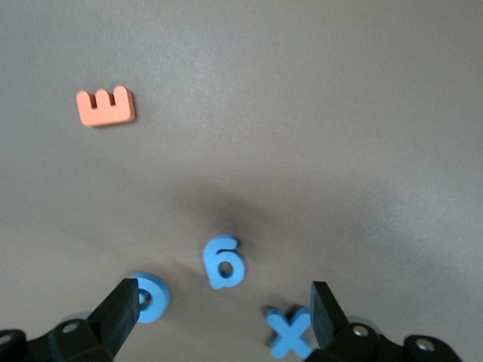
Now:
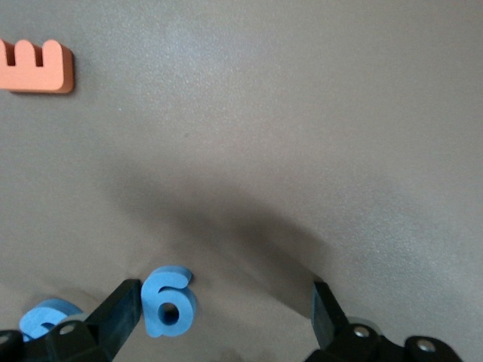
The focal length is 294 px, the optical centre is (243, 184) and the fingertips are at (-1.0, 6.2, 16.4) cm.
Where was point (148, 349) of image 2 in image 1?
[214, 300]
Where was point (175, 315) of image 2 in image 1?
[230, 270]
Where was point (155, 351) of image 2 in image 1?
[219, 301]
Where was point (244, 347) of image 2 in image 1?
[286, 290]
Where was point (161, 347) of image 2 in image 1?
[224, 296]
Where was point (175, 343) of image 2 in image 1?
[233, 292]
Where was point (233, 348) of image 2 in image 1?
[277, 291]
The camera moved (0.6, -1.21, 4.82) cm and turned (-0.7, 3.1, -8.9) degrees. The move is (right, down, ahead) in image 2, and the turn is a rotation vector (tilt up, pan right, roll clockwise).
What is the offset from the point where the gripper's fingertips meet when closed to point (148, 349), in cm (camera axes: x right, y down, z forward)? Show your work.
Same point in image 1: (214, 300)
Lens distortion: small
Without the rotation = (214, 300) rotated by (0.7, -3.1, 8.9) degrees = (181, 290)
Parallax in y = 290 - 349 = -59 px
Pixels from centre = 290 - 184 = 106 px
Depth = (focal length · move down - pixels from centre · move ahead) / parallax = (294 · (-1.21) - 106 · 4.82) / (-59) = (-355.74 - 510.92) / (-59) = -866.66 / (-59) = 14.7 cm
Right of the camera ≈ -4.8 cm
Down from the camera ≈ 8.4 cm
From the fingertips = (right, down, depth) - fingertips = (-4.8, 8.4, 14.7) - (-1.0, 6.2, 16.4) = (-3.8, 2.2, -1.7) cm
Would closing now pinch that exact spot? no
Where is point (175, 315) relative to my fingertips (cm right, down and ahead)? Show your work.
Same point in image 1: (230, 270)
Lens distortion: small
Without the rotation = (230, 270) rotated by (0.7, -3.1, 8.9) degrees = (201, 262)
Parallax in y = 262 - 315 = -53 px
Pixels from centre = 262 - 184 = 78 px
Depth = (focal length · move down - pixels from centre · move ahead) / parallax = (294 · (-1.21) - 78 · 4.82) / (-53) = (-355.74 - 375.96) / (-53) = -731.7 / (-53) = 13.8 cm
Right of the camera = (x - centre x) · depth / focal length = (175 - 243) · 13.8 / 294 = -3.2 cm
Down from the camera = (y - centre y) · depth / focal length = (315 - 184) · 13.8 / 294 = 6.1 cm
From the fingertips = (right, down, depth) - fingertips = (-3.2, 6.1, 13.8) - (-1.0, 6.2, 16.4) = (-2.2, -0.1, -2.6) cm
Would closing now pinch that exact spot? maybe
